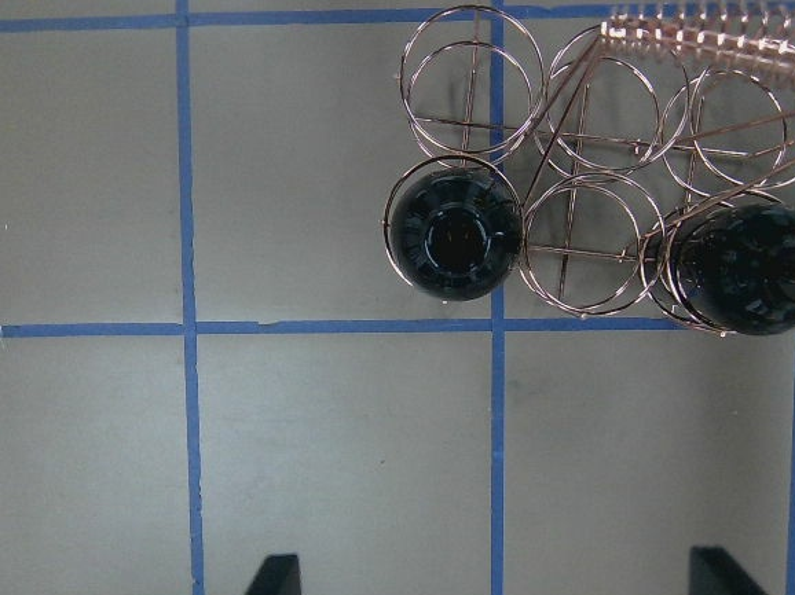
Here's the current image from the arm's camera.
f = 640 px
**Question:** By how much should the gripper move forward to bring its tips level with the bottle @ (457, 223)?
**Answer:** 3.5in.

